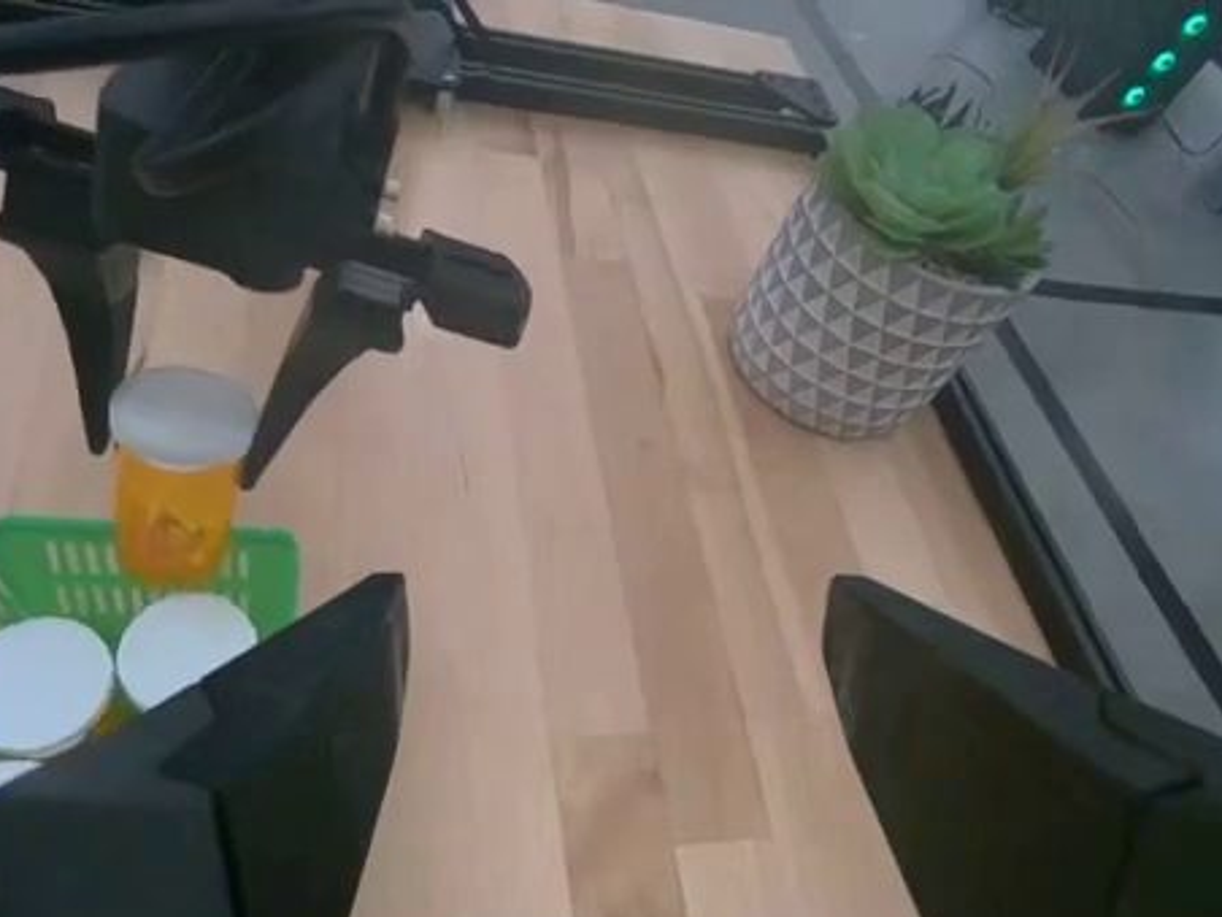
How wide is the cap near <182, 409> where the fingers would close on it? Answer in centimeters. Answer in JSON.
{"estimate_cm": 4.3}
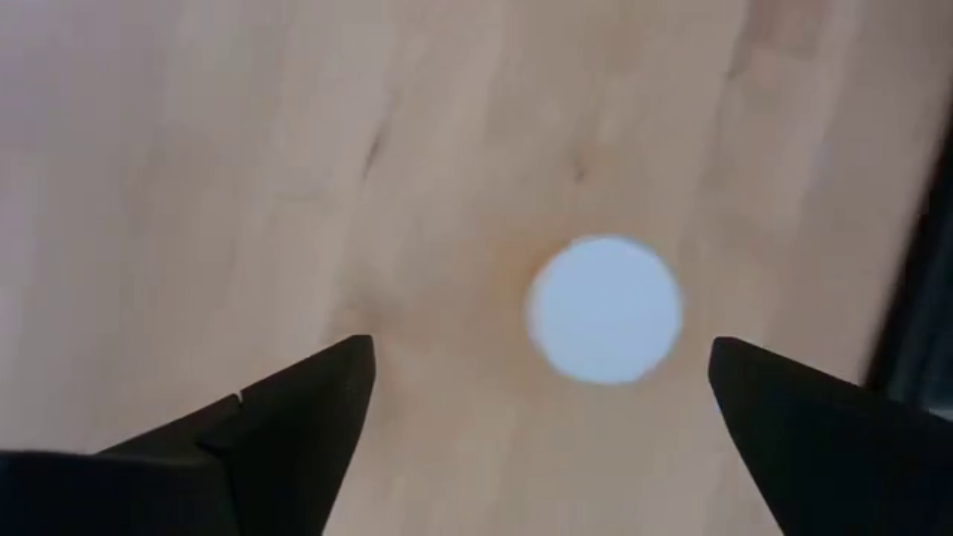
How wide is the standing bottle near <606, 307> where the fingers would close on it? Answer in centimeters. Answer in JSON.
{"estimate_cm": 4.7}
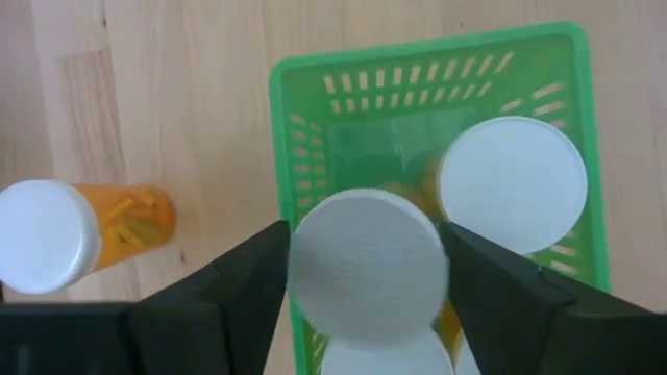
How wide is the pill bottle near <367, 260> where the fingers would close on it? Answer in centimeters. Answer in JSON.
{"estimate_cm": 4.2}
